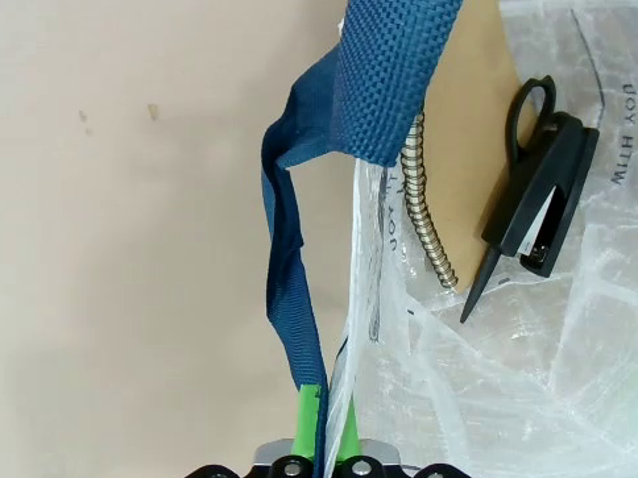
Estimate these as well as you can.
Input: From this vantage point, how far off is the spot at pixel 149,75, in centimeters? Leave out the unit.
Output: 33.1
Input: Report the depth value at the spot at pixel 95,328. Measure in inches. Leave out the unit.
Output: 14.3
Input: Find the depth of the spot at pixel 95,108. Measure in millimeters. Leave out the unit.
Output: 332
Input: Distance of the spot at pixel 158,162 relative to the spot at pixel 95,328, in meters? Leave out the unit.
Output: 0.148
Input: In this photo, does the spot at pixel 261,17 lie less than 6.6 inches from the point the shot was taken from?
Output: nope
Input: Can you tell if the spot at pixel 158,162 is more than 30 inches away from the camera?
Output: nope
